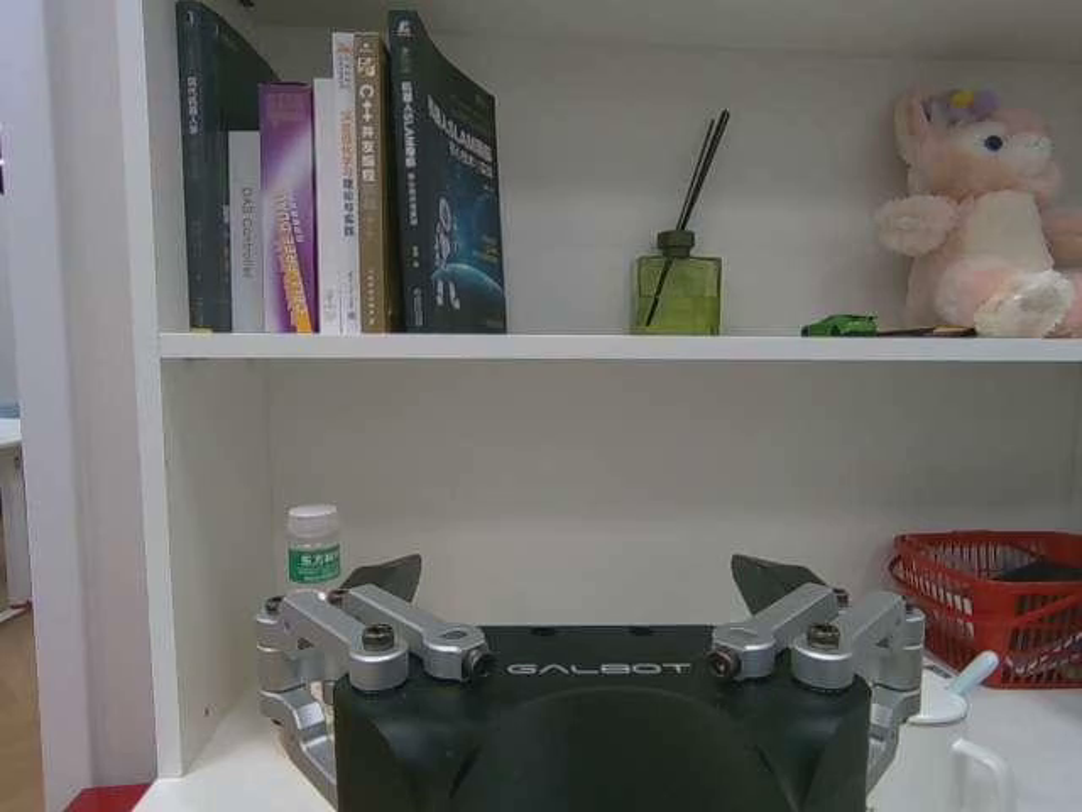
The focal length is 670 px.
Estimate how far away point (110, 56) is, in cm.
56.4
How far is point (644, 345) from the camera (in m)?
0.512
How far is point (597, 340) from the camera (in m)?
0.509
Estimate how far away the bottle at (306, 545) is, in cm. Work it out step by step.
Physical size ≈ 4.0 cm
Edge pixels: (289, 545), (338, 545)
Apparent size = 338 − 289 = 49 px
Depth = focal length × physical size / apparent size = 670 × 4.0 / 49 = 54.7 cm
